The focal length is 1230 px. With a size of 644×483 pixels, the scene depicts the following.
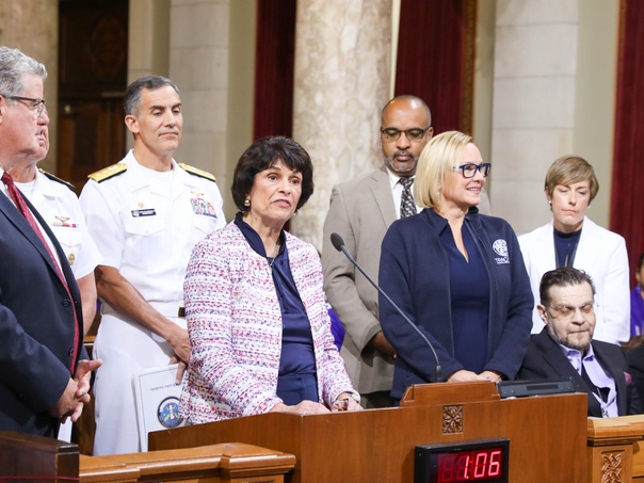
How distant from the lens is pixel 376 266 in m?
4.04

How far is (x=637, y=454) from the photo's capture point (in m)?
3.16

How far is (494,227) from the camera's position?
3.64 metres

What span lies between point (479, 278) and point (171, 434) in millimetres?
1124

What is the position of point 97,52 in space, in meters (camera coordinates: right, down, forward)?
(-1.76, -1.48, 9.58)

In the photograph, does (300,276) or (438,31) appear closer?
(300,276)

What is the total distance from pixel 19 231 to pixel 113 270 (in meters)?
1.12

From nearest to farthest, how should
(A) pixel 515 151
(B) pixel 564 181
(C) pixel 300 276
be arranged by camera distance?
(C) pixel 300 276 → (B) pixel 564 181 → (A) pixel 515 151

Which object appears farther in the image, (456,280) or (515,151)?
(515,151)

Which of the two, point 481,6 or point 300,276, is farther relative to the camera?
point 481,6

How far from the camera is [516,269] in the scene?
361cm

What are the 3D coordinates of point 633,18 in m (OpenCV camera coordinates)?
(1.79, -1.28, 7.17)

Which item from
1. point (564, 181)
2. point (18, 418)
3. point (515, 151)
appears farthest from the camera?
point (515, 151)

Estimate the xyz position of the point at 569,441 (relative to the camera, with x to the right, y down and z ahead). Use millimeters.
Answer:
(597, 484, 2997)

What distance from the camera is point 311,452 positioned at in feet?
8.35

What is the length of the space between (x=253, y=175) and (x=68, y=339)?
735 millimetres

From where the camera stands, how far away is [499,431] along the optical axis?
9.48ft

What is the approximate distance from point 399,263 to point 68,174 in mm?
6621

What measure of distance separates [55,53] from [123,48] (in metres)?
1.61

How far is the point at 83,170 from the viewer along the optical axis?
9579 millimetres

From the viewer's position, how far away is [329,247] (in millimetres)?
4050

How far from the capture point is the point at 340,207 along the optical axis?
411 cm

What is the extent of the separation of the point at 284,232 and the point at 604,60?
454 cm
